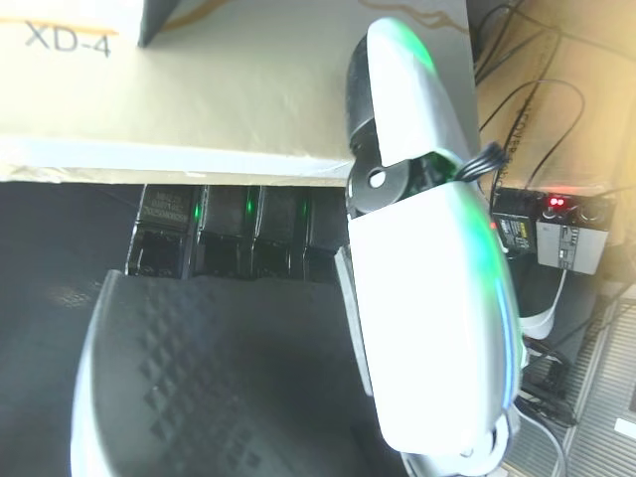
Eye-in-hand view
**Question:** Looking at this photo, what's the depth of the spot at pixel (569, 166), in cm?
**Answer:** 48.5 centimetres.

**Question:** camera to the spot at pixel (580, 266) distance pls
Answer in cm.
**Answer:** 58.0 centimetres.

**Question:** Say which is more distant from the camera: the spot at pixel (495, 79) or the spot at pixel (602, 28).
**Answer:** The spot at pixel (495, 79).

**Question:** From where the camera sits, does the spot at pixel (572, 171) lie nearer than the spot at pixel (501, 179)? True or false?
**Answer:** True.

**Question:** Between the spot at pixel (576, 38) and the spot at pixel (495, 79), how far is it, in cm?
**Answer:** 14.6 centimetres.

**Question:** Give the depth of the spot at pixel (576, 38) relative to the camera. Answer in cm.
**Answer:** 52.6 centimetres.

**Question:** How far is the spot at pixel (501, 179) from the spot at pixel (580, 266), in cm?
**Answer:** 21.9 centimetres.

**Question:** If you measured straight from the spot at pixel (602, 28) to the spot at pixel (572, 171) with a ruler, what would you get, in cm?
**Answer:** 25.5 centimetres.

